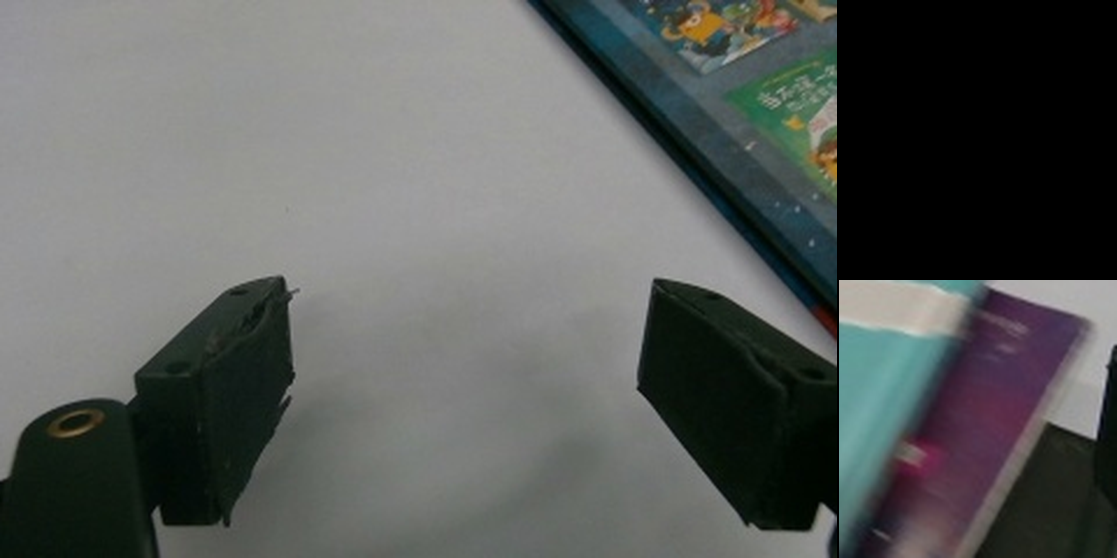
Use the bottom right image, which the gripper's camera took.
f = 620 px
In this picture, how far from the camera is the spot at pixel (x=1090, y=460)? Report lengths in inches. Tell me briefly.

The range from the camera to the spot at pixel (x=1090, y=460) is 7.6 inches.

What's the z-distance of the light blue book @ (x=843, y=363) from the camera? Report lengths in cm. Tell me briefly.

Measured from the camera, the light blue book @ (x=843, y=363) is 15.8 centimeters away.

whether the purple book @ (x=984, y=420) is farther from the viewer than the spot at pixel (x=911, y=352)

Yes

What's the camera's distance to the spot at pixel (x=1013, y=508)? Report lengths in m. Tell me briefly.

The spot at pixel (x=1013, y=508) has a depth from the camera of 0.178 meters.

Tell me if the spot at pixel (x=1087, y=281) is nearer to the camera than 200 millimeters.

No

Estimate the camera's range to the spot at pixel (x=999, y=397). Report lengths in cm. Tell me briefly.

From the viewpoint of this photo, the spot at pixel (x=999, y=397) is 19.0 centimeters away.

